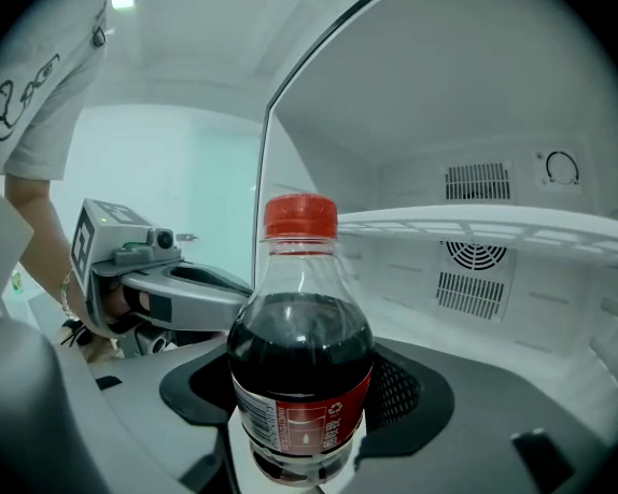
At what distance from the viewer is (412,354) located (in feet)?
0.21

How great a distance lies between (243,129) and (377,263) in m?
2.17

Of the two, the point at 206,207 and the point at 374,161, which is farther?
the point at 206,207

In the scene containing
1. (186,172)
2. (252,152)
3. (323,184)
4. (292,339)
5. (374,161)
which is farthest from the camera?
(252,152)

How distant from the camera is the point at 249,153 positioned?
5.530 ft

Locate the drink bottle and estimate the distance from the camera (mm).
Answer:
(298, 344), 64 mm

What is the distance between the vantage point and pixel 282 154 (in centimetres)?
19.4

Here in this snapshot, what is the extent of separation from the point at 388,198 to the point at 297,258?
25.7 cm

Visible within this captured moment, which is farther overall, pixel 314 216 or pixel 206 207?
pixel 206 207

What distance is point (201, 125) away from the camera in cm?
140.7

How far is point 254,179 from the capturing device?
5.696 feet

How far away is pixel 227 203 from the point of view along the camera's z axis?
162.5cm

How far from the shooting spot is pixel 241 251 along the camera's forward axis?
172.7 centimetres

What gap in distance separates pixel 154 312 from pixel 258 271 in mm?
124

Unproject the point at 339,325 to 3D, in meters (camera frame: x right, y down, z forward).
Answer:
(0.015, 0.038, 0.073)

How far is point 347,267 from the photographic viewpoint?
274mm

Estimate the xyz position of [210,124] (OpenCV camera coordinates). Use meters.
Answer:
(-1.116, -1.436, 1.450)

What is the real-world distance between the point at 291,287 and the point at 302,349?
28 mm
